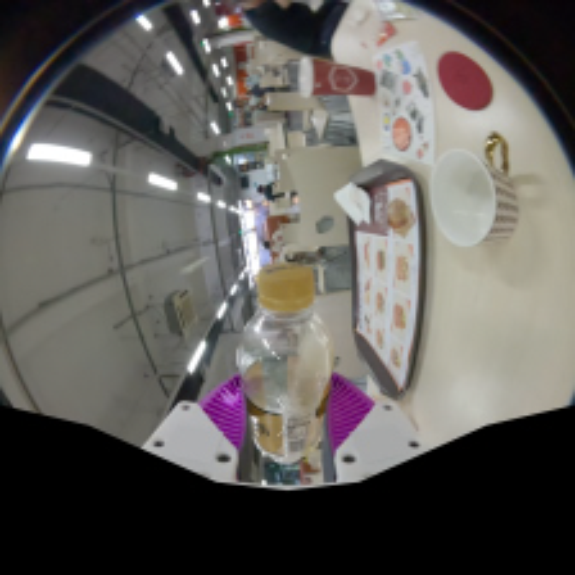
How far from the camera would you say the spot at <155, 165> is?
A) 5.24 m
B) 3.74 m
C) 2.67 m
B) 3.74 m
The spot at <363, 314> or the spot at <175, 211>: which one is farther away from the camera?
A) the spot at <175, 211>
B) the spot at <363, 314>
A) the spot at <175, 211>
dist the spot at <155, 165> to the spot at <363, 314>?
A) 2.41 m
B) 5.25 m
B) 5.25 m
How far do you reckon the spot at <134, 301> is from the spot at <232, 317>?
A) 4.59 m
B) 7.82 m
A) 4.59 m
Range to the spot at <232, 317>?
A) 3.70 m
B) 5.35 m
C) 7.74 m
C) 7.74 m
Along the optical axis, what's the offset from the spot at <473, 352> to the spot at <147, 355>?
A) 5.65 m
B) 3.15 m
B) 3.15 m
Estimate the camera's range to the spot at <134, 301>.
A) 3.28 m
B) 2.26 m
A) 3.28 m
Kindly provide the distance between the spot at <147, 355> and the spot at <473, 352>.
A) 4.35 m
B) 2.35 m
A) 4.35 m
